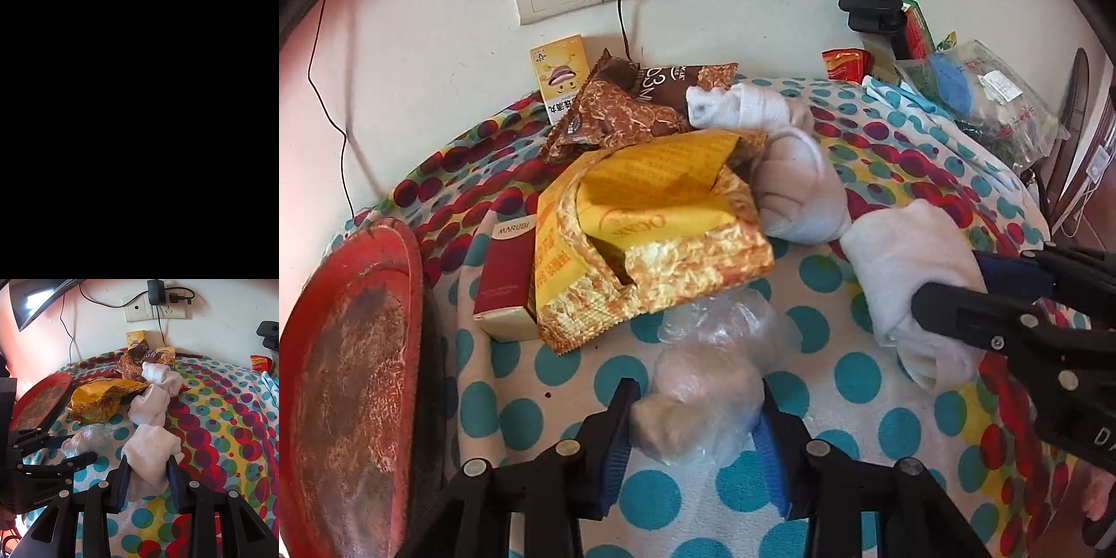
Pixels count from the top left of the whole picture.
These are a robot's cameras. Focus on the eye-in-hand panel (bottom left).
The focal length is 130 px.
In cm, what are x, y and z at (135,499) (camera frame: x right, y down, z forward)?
(-0.4, 7.2, 10.4)

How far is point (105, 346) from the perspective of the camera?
1.342 feet

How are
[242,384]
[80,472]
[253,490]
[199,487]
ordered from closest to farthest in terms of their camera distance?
[199,487] → [253,490] → [80,472] → [242,384]

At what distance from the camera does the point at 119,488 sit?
7.4cm

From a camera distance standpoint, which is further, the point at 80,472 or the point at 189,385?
the point at 189,385

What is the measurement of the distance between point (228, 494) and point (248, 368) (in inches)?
14.66

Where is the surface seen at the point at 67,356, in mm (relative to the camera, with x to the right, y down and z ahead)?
(-332, -284, 499)

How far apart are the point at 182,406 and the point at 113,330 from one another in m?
0.333

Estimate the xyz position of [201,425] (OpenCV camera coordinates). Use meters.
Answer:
(0.090, 0.010, 0.178)

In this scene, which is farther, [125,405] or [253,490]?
[125,405]

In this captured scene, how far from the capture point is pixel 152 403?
0.157 metres

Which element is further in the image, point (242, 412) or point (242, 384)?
point (242, 384)

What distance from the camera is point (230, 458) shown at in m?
0.134

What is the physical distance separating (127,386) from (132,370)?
7.8 cm

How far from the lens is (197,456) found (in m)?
0.149

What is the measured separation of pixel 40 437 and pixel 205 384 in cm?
28.4

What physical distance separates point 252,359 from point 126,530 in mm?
451

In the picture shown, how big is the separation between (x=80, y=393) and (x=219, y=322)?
0.347 m

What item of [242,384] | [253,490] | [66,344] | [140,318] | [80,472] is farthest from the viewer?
[66,344]

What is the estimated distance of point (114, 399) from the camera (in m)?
0.203

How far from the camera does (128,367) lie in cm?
23.7

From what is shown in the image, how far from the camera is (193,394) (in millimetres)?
225

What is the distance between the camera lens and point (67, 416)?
0.795 ft
